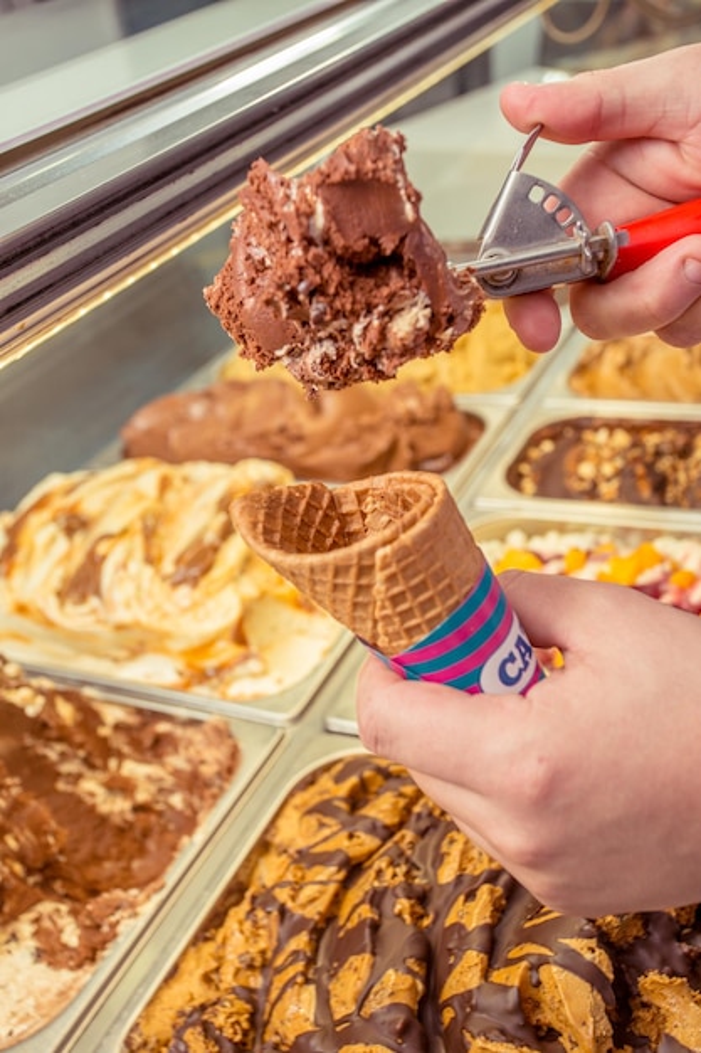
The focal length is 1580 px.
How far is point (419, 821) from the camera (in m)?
0.62
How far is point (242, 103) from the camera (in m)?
0.56
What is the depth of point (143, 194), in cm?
51.7
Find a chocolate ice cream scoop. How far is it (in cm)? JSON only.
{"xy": [340, 271], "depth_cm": 45.1}
